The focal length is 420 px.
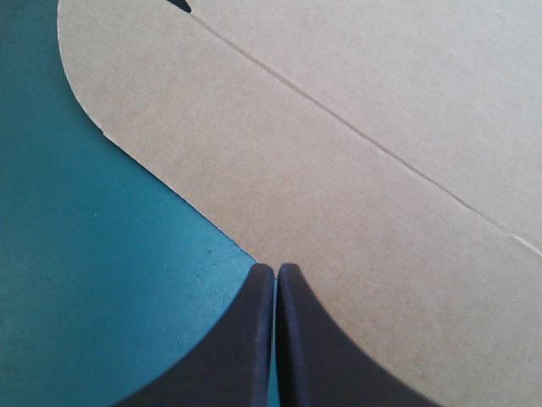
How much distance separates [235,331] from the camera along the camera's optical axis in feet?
0.271

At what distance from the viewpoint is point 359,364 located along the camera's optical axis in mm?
72

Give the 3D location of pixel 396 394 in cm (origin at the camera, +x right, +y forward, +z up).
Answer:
(1.9, 6.2, -3.1)

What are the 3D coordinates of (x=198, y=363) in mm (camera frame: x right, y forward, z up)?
(-12, 71, -30)

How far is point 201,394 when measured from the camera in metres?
0.061

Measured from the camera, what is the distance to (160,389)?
2.46 inches

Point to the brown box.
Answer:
(356, 170)

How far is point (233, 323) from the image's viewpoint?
0.282 ft

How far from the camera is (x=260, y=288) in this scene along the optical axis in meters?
0.101

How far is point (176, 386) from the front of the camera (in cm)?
6.4

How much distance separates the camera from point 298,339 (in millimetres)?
80
